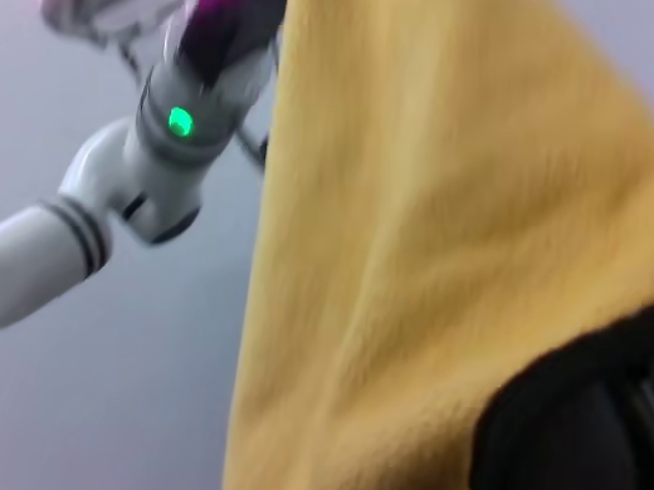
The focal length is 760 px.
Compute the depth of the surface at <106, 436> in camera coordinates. The depth is 27.6 in.
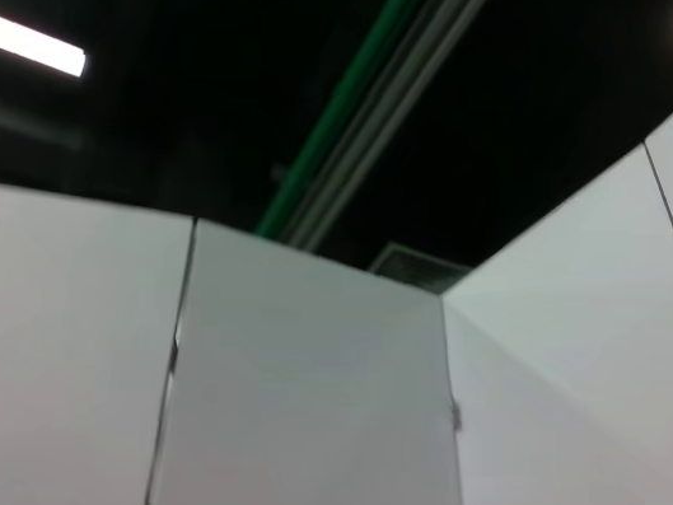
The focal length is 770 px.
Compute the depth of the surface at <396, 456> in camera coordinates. The depth is 39.7 in.
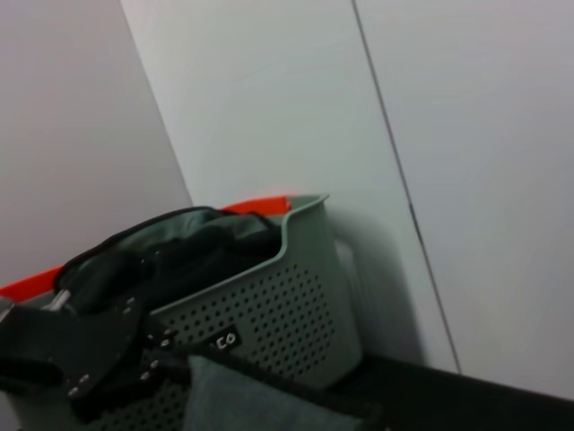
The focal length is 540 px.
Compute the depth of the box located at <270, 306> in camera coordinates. The depth is 20.8 in.
